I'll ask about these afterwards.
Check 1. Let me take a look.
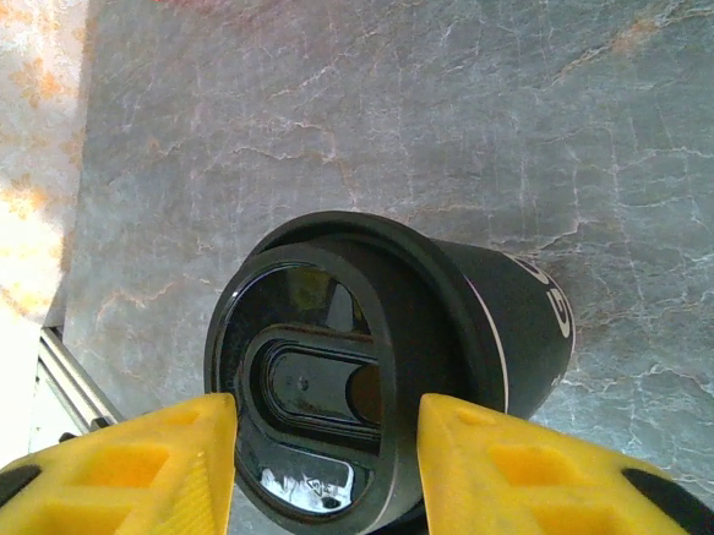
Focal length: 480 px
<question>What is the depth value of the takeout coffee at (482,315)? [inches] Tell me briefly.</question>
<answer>Close to 4.3 inches.</answer>
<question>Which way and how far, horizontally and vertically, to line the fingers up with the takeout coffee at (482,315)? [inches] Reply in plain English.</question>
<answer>1.4 inches to the right and 0.3 inches up in the tool frame.</answer>
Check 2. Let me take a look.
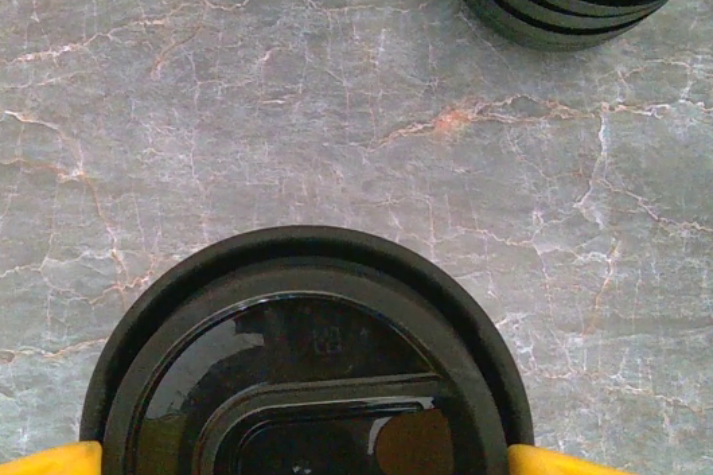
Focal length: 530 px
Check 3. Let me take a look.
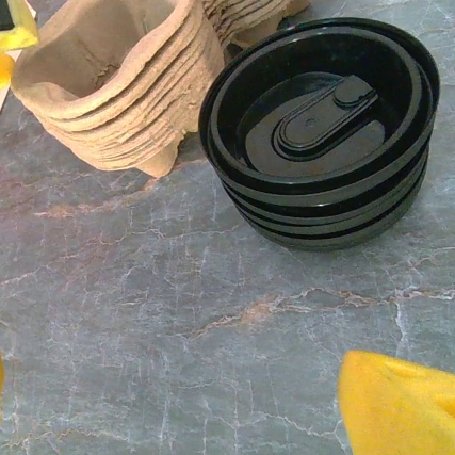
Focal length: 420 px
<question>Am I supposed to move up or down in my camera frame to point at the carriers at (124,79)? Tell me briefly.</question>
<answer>Should be up.</answer>
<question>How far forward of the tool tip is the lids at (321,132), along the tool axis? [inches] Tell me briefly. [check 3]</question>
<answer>Roughly 4.0 inches ahead of the tips.</answer>
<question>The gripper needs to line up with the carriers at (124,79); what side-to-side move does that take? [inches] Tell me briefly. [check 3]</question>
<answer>Roughly 0.8 inches to the left for the carriers at (124,79).</answer>
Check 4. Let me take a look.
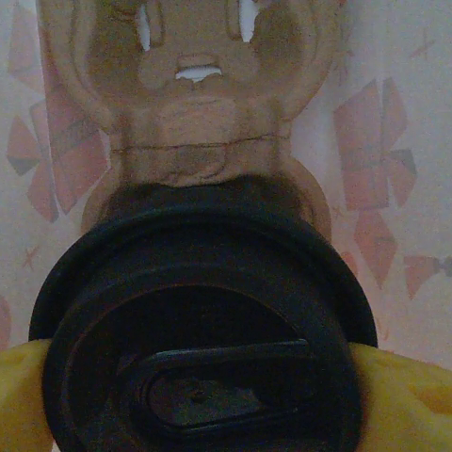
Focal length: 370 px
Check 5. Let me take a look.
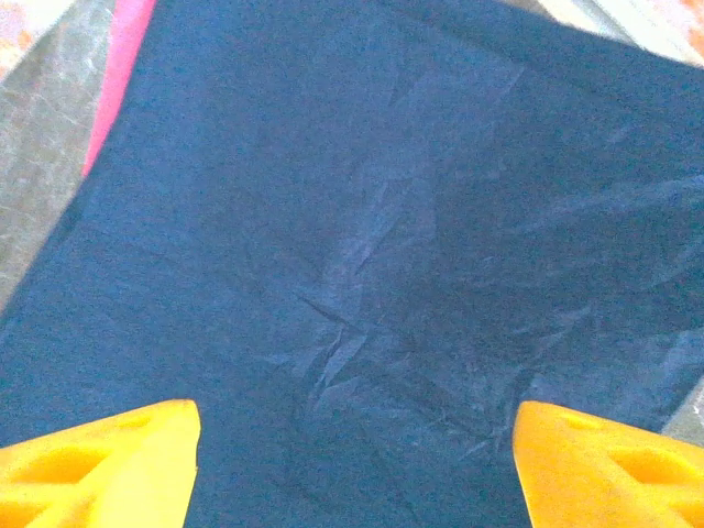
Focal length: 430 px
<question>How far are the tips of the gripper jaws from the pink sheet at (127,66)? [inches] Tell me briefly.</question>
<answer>About 6.1 inches from the pink sheet at (127,66).</answer>
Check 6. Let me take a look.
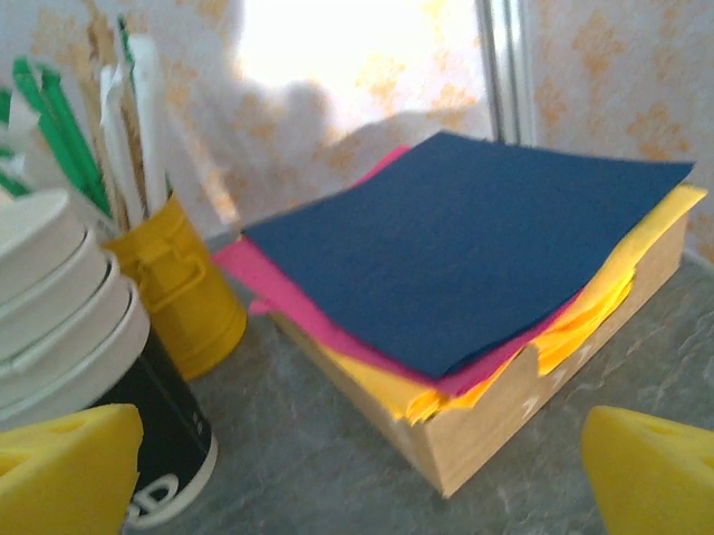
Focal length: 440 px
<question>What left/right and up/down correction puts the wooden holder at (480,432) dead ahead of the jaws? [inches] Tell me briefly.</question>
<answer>About 2.0 inches to the right and 3.0 inches down.</answer>
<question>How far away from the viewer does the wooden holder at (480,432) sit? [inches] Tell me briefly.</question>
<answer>7.4 inches or so.</answer>
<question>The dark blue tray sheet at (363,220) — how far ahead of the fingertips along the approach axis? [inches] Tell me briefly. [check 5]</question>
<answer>Roughly 2.3 inches ahead of the tips.</answer>
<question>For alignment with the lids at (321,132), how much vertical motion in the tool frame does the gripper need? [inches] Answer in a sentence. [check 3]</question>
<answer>The lids at (321,132) are 1.1 inches up.</answer>
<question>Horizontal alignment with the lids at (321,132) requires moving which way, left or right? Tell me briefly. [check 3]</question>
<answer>Right, no doubt.</answer>
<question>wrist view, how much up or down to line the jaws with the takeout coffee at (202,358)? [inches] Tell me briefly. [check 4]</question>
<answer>Just 0.3 inches up.</answer>
